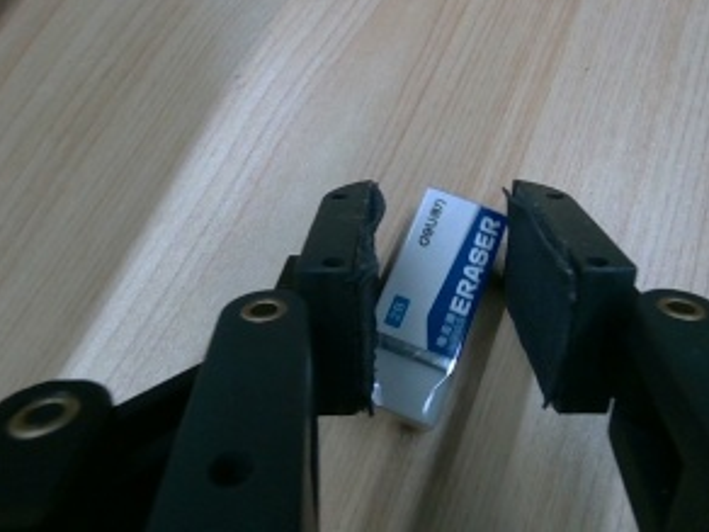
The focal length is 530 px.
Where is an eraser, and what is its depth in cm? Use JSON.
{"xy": [428, 307], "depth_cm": 9.7}
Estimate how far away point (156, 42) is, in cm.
13.2
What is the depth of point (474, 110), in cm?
12.6
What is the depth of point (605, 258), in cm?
7.3
